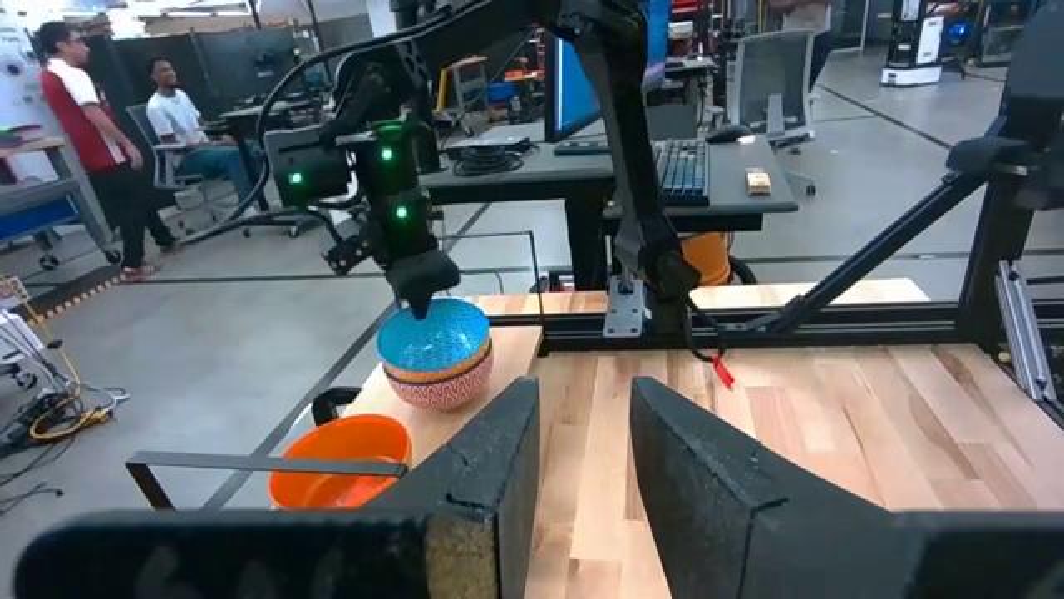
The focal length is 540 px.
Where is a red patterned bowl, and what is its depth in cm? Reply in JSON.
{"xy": [441, 396], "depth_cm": 56.1}
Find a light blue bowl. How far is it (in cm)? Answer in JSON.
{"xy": [423, 346], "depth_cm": 55.1}
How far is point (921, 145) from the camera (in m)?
4.391
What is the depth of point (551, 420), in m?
0.618
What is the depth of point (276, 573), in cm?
3.6
